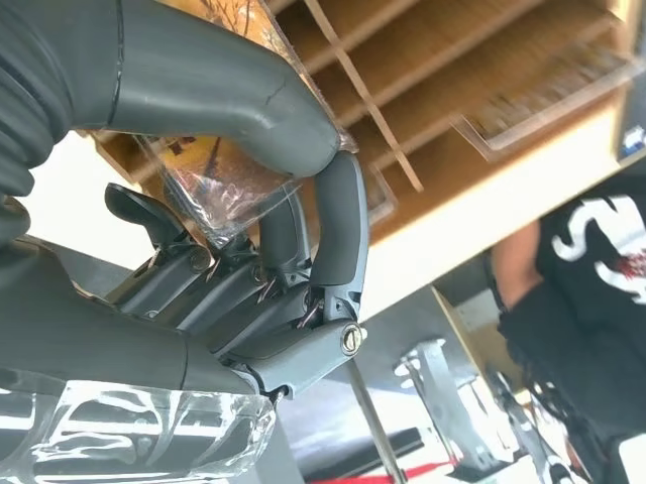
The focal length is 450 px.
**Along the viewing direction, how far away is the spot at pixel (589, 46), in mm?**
188 millimetres

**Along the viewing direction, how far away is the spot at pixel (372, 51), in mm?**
197 millimetres

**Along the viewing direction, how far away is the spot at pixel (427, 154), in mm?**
229 millimetres

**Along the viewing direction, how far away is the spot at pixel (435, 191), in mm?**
222 millimetres

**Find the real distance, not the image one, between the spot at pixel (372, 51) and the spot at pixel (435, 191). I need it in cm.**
7.2 centimetres

